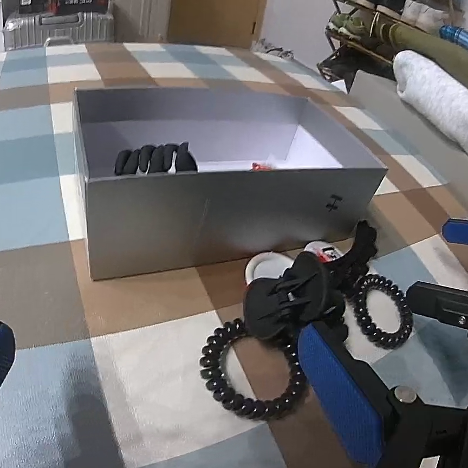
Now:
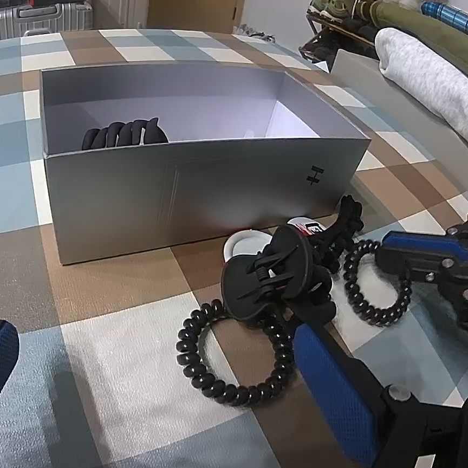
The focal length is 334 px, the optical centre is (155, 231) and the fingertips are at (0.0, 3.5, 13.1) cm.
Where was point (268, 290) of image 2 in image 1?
[287, 313]
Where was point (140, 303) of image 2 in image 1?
[166, 320]
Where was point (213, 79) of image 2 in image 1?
[238, 103]
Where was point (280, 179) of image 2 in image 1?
[301, 205]
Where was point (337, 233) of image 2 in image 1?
[354, 260]
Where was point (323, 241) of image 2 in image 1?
[339, 267]
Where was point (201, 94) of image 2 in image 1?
[227, 118]
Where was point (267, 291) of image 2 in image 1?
[286, 313]
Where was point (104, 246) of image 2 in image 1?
[133, 264]
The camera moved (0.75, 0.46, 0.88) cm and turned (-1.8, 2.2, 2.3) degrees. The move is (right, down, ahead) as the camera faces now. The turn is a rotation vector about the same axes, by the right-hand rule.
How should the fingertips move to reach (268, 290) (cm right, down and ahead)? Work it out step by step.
In image 1: (287, 313)
Lens distortion: too large to triangulate
Depth by eye ≈ 12.6 cm
Right of the camera ≈ 4.5 cm
Down from the camera ≈ 2.4 cm
Offset = (right, down, depth) - fingertips = (4.5, 2.4, 12.6) - (0.0, 3.5, 13.1) = (4.5, -1.1, -0.5) cm
If I closed now, would that point be between the fingertips? maybe
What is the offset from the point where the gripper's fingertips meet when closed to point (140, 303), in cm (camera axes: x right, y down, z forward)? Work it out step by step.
In image 1: (166, 320)
Lens distortion: too large to triangulate
Depth by eye ≈ 15.1 cm
Right of the camera = (x - centre x) × depth / focal length = (140 - 155) × 15.1 / 334 = -0.7 cm
Down from the camera = (y - centre y) × depth / focal length = (303 - 231) × 15.1 / 334 = 3.3 cm
Offset = (right, down, depth) - fingertips = (-0.7, 3.3, 15.1) - (0.0, 3.5, 13.1) = (-0.7, -0.2, 2.0) cm
If I closed now, would that point be between the fingertips? no
